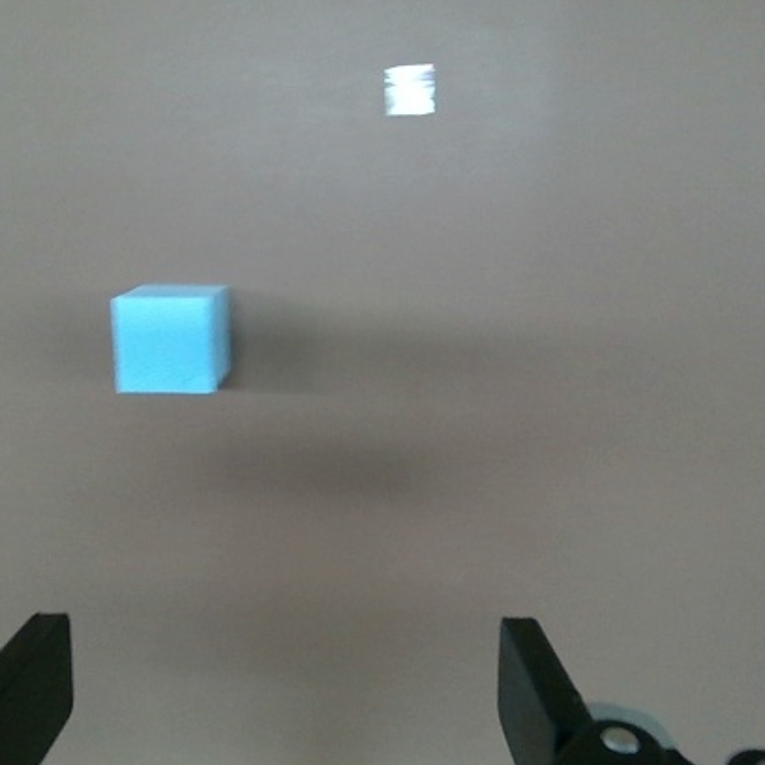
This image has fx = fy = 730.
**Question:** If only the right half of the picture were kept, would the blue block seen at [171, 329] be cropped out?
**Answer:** yes

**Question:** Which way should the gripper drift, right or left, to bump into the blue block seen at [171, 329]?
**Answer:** left

